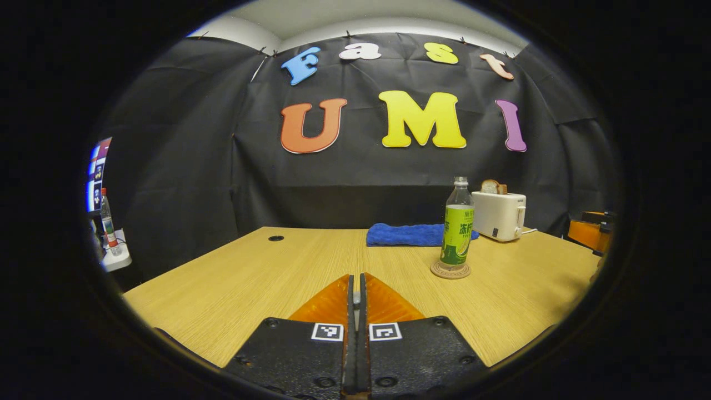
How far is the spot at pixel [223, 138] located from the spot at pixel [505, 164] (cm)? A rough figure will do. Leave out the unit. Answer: 132
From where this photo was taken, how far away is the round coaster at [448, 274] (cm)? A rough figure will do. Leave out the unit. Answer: 28
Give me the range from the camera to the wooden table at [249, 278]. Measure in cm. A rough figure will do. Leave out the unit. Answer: 28
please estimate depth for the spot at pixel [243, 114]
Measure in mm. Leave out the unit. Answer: 702
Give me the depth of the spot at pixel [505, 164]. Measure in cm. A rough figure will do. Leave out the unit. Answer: 54
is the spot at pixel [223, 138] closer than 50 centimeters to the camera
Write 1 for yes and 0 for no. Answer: 0
